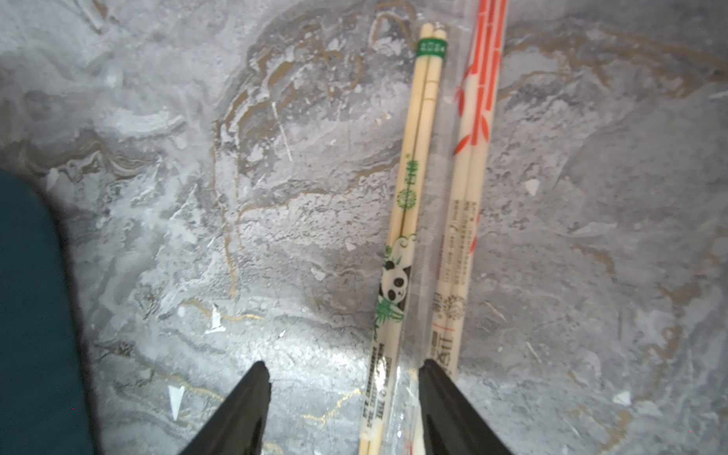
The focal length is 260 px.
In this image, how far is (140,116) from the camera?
0.419 ft

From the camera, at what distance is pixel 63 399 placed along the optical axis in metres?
0.128

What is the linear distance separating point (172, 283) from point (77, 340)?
0.074m

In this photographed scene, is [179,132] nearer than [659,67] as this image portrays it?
No

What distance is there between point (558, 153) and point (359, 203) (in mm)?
82

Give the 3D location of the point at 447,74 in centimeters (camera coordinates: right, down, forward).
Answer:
(3.4, -5.8, 11.0)

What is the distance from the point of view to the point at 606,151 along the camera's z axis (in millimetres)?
108

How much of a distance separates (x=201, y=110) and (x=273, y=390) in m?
0.134

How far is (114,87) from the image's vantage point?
5.06 inches

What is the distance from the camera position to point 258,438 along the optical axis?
78mm

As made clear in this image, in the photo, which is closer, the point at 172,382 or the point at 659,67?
the point at 659,67

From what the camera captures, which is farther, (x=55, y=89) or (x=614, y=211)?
(x=55, y=89)

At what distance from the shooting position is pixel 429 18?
4.34 inches

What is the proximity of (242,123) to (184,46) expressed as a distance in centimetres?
4.7

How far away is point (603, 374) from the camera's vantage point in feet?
0.375

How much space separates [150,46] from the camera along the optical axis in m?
0.125

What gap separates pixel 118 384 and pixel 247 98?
0.543 ft

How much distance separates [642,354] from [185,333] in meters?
0.206

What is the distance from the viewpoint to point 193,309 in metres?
0.132

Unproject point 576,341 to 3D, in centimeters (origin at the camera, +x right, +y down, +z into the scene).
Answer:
(8.7, 4.4, 11.4)

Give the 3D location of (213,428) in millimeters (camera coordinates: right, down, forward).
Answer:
(-35, 44, 60)
